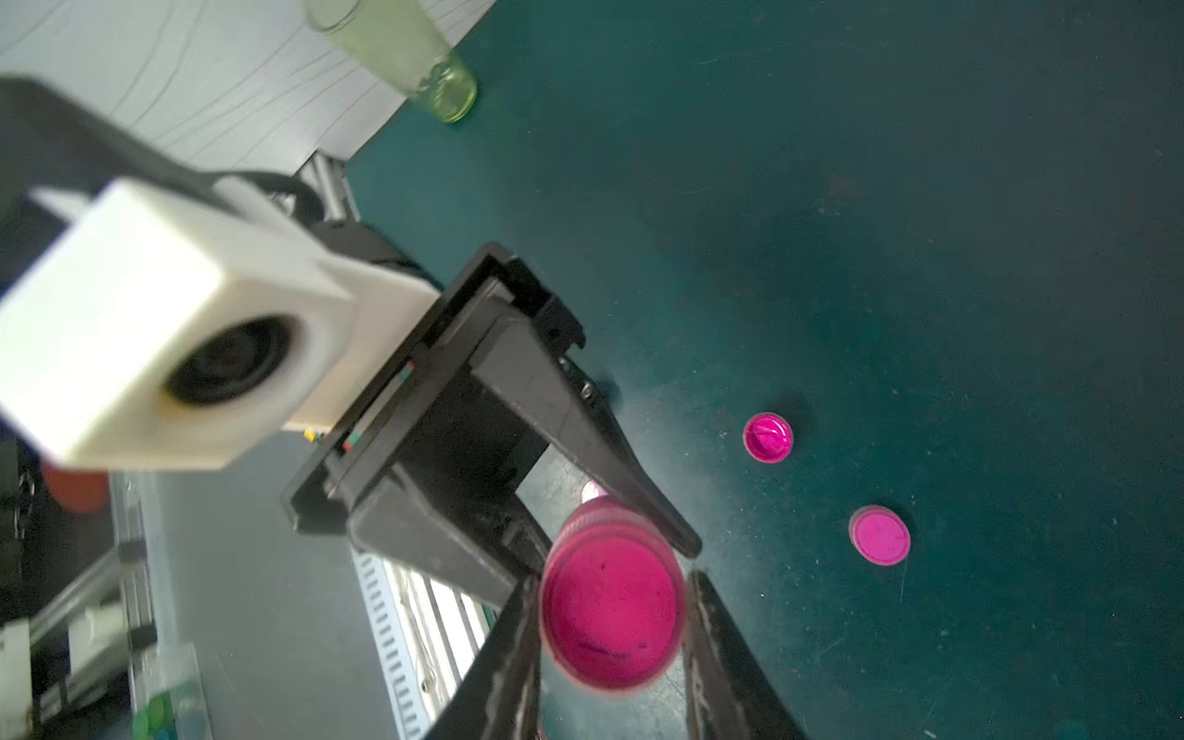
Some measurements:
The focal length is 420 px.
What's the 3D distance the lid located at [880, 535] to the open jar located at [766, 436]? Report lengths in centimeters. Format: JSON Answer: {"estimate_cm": 9.1}
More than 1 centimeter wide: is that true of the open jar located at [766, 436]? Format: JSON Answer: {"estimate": true}
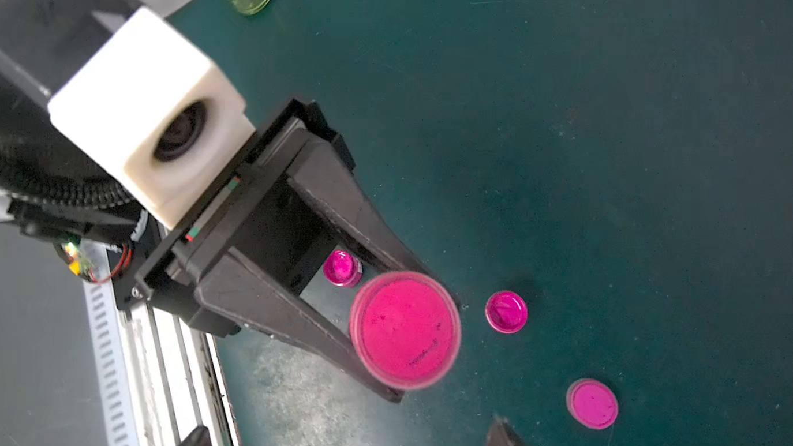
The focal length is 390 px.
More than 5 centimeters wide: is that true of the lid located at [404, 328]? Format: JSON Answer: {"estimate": false}
